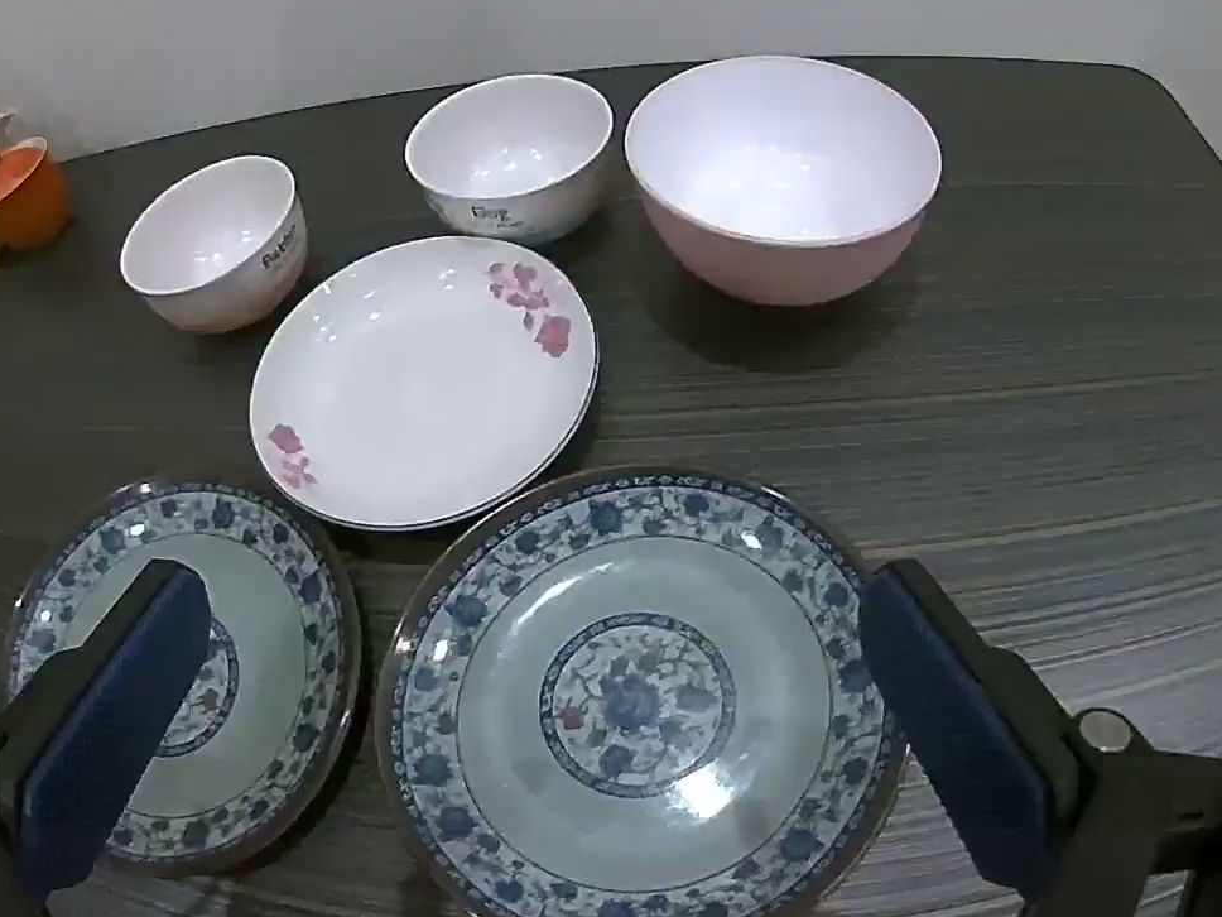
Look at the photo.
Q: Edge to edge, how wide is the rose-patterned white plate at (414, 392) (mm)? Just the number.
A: 161
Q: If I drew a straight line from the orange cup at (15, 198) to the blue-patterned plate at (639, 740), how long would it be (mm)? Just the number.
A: 542
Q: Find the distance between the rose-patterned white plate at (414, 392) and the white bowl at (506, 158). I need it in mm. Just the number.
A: 156
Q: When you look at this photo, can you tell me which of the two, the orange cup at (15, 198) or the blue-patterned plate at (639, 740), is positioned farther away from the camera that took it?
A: orange cup
